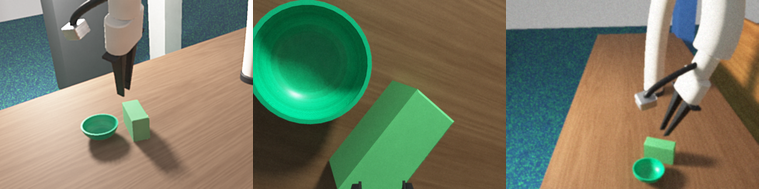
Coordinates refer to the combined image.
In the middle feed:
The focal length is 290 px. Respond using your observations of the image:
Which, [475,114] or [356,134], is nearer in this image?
[356,134]

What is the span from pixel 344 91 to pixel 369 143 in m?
0.046

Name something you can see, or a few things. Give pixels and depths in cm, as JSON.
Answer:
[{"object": "block", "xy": [390, 140], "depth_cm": 18.4}, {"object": "bowl", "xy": [308, 62], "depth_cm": 21.0}]

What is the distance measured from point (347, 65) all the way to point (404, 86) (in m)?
0.046

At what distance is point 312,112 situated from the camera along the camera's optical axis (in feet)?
0.663

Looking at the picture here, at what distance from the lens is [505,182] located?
0.929 ft

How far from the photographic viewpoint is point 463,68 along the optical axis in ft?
0.821

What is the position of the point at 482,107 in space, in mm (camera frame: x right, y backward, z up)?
(94, -262, -12)

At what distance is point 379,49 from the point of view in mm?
227

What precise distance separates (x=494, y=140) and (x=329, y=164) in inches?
6.09

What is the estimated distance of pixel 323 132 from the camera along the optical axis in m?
0.226

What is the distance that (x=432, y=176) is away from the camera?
25.9 cm

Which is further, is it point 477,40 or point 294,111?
point 477,40

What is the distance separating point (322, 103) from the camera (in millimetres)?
210

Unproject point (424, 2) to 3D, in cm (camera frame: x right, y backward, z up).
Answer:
(3.6, -23.1, 7.4)

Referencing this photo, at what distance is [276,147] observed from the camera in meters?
0.217

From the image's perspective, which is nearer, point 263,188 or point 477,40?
point 263,188
